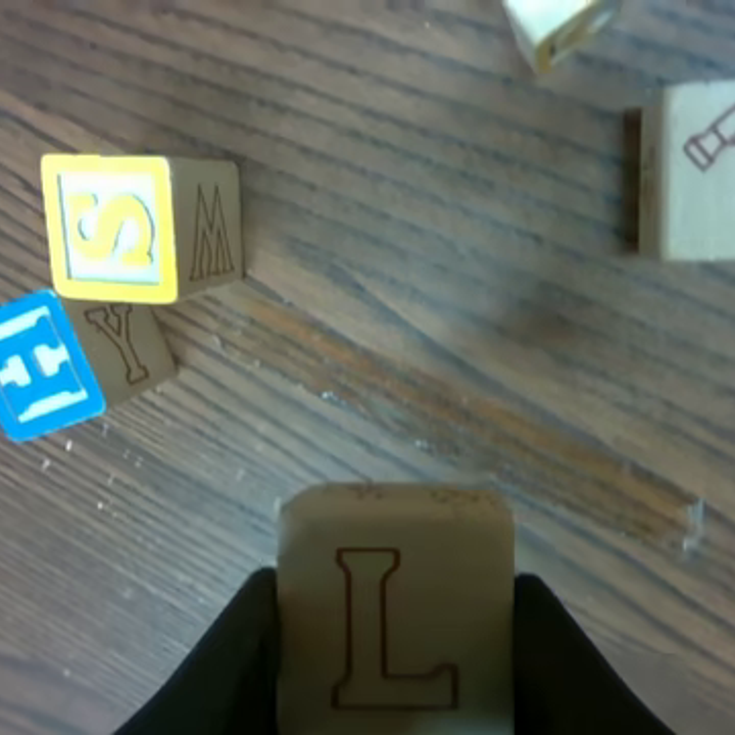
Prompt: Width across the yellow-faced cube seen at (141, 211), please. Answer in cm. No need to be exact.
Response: About 4 cm.

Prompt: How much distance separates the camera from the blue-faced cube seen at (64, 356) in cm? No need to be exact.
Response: Approximately 15 cm.

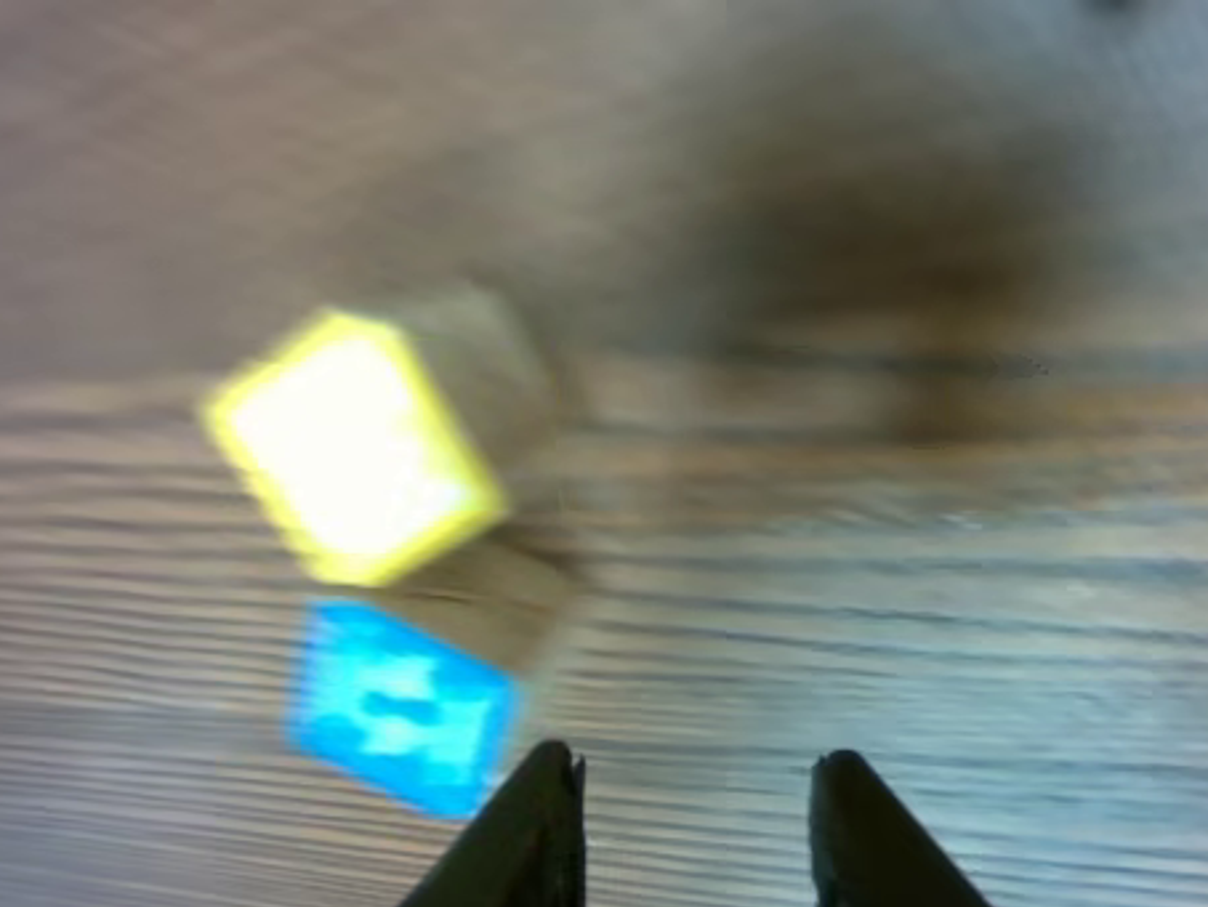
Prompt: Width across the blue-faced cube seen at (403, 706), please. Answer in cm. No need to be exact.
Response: About 3 cm.

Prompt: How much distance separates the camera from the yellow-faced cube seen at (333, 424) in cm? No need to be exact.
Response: Approximately 12 cm.

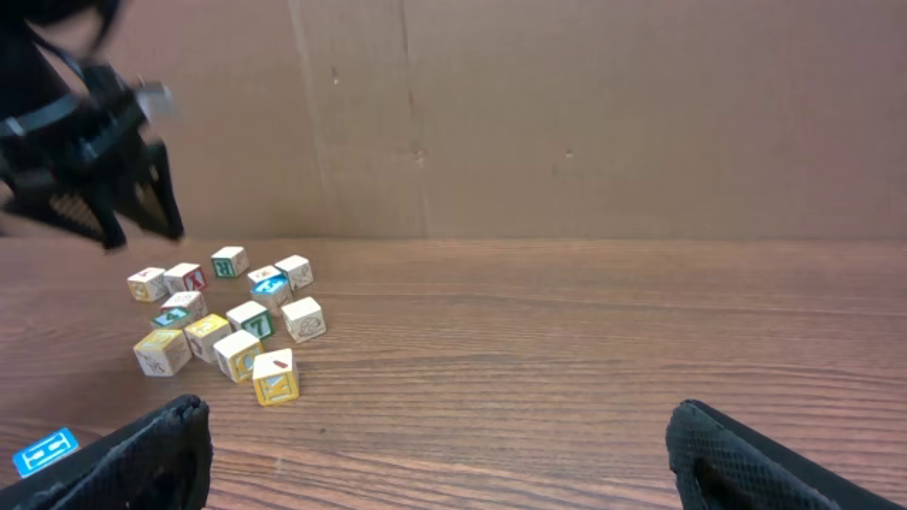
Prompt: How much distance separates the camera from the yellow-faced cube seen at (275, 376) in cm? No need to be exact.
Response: Approximately 36 cm.

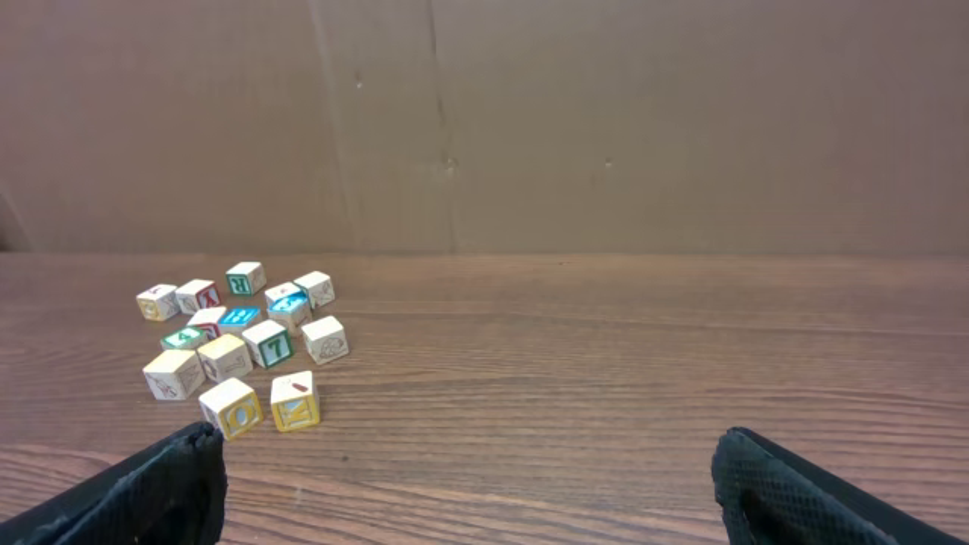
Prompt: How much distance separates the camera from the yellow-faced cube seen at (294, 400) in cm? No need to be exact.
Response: Approximately 36 cm.

